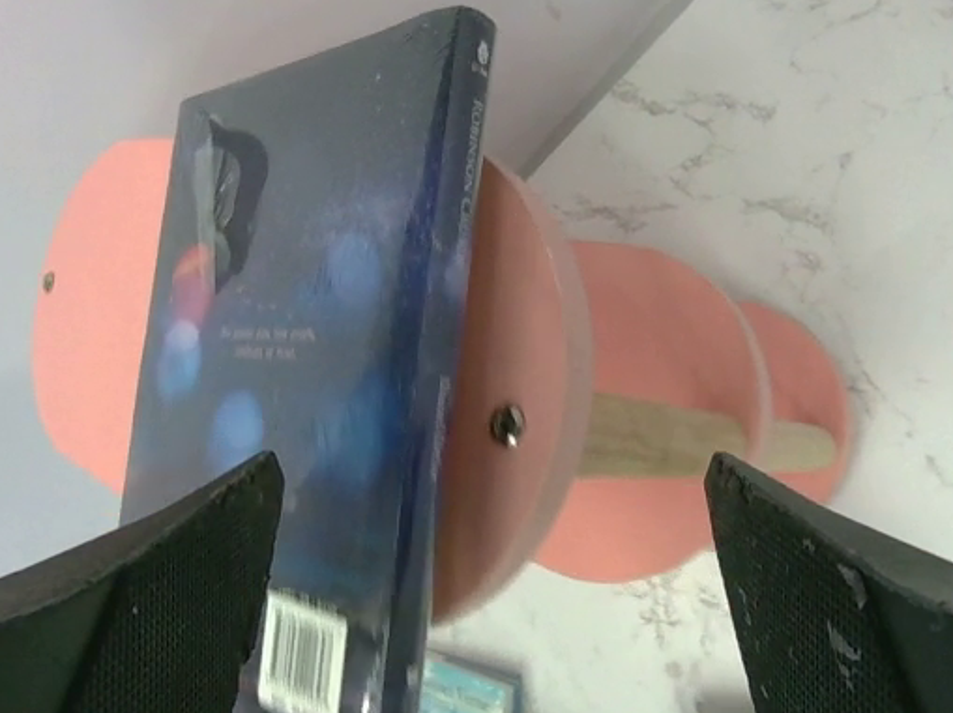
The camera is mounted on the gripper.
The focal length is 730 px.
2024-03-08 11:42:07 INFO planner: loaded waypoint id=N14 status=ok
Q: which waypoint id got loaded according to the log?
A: N14
Q: What forward advance puts the fingertips level with the dark blue book at (x=315, y=382)?
A: About 56 mm.
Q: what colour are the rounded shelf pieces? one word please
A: pink
Q: Could you work out how far sideways the hand has to go to line up with the dark blue book at (x=315, y=382)?
A: Estimate: 52 mm to the left.
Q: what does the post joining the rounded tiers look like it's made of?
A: light wood
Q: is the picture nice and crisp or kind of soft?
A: a bit soft and blurry
